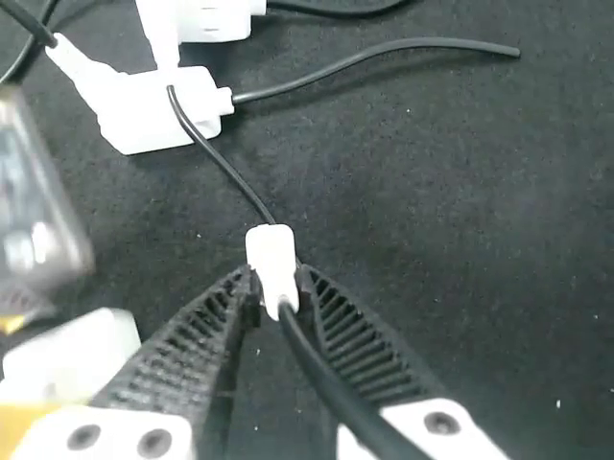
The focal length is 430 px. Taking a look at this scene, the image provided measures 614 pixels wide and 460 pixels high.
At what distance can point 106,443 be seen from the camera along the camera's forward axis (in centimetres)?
7.1

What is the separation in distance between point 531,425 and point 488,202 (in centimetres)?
8.4

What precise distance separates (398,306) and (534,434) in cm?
6.4

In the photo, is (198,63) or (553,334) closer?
(553,334)

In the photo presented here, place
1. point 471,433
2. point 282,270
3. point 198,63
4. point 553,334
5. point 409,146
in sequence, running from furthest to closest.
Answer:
point 198,63 → point 409,146 → point 553,334 → point 282,270 → point 471,433

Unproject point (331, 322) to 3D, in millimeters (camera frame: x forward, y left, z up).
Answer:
(109, -7, -25)

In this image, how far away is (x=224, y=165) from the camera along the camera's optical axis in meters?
0.19

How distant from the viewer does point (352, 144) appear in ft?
0.62

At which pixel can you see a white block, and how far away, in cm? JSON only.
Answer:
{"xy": [153, 106], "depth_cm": 18.2}

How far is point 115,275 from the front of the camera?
0.19 meters

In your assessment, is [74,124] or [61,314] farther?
[74,124]

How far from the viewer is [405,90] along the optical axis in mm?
193

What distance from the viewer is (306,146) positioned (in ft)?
0.63

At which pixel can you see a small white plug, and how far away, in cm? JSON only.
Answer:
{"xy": [274, 251], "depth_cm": 13.3}

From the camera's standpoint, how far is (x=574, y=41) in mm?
188

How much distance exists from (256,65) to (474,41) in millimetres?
98

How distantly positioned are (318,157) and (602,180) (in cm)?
11.3

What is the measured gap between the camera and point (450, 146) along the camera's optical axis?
0.18 m

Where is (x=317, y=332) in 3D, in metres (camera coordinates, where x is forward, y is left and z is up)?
(0.105, -0.004, -0.026)
